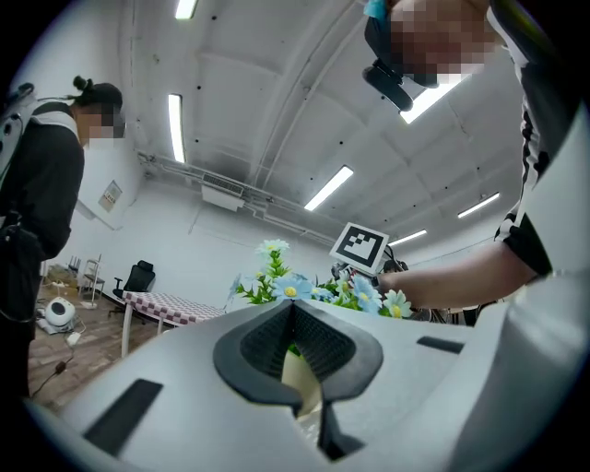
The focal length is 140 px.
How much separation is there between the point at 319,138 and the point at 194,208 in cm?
309.0

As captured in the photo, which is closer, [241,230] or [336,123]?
[336,123]

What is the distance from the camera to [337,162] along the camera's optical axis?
2.606 m

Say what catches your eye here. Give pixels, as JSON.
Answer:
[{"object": "ceiling", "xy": [276, 91]}]

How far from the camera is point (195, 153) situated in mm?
2341

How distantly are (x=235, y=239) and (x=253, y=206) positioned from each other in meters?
0.884

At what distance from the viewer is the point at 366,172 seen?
8.929ft

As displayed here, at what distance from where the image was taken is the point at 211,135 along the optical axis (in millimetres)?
2034

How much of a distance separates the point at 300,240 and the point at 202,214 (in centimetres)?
263.4

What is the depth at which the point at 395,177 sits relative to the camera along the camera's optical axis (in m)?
2.664

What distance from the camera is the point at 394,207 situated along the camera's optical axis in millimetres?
3556

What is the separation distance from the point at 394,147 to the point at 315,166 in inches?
63.76

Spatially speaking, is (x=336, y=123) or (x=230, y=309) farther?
(x=230, y=309)

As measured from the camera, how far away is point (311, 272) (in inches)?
146.10

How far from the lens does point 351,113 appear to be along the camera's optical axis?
1687 mm

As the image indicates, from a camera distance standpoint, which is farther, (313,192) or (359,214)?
(359,214)

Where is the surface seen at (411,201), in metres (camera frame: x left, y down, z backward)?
(-3.327, -0.930, -3.214)

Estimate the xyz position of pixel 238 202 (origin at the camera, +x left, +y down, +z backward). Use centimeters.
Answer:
(122.5, -69.0, -285.8)
